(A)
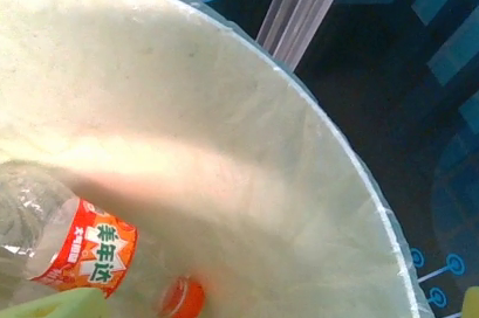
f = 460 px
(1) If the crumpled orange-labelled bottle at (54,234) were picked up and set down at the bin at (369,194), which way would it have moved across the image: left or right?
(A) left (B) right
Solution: (B) right
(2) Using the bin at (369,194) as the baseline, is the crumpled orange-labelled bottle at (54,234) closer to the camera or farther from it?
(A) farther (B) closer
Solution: (A) farther
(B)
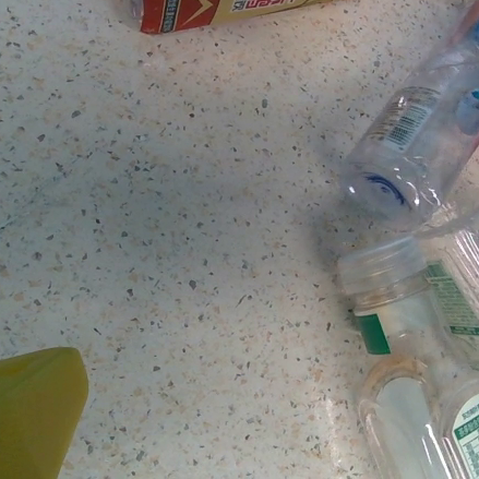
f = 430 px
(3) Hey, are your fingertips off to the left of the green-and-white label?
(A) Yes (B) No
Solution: (A) Yes
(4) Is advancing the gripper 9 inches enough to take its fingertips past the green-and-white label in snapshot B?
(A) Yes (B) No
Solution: (A) Yes
